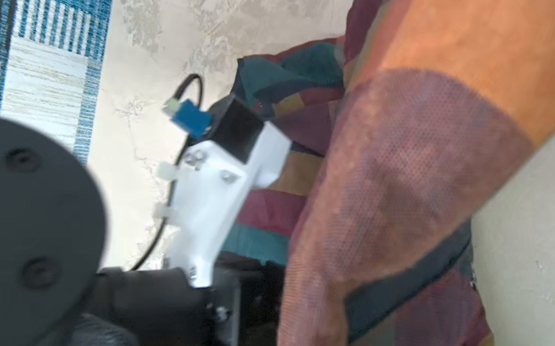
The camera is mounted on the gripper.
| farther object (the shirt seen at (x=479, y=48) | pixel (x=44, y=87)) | pixel (x=44, y=87) |
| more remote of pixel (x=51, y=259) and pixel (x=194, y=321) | pixel (x=194, y=321) |
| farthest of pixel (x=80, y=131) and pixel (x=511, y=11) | pixel (x=80, y=131) |
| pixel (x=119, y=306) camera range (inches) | 6 |
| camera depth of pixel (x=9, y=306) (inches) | 3 |
